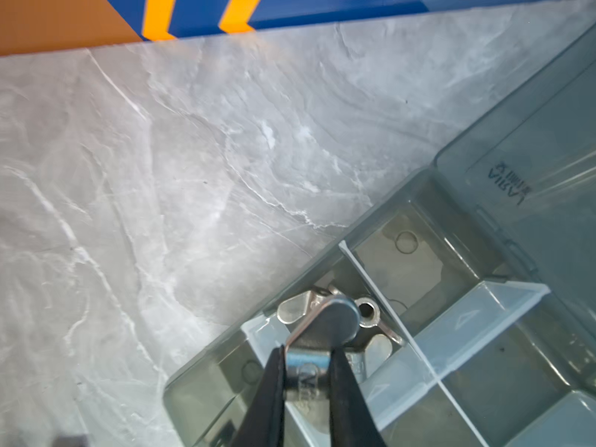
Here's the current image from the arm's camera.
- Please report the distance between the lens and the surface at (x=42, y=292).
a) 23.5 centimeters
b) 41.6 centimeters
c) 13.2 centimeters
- a
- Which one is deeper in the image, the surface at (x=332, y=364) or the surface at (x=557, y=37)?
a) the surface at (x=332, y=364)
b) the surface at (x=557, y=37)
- b
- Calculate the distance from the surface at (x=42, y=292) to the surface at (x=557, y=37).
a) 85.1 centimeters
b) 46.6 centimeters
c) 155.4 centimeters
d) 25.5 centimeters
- b
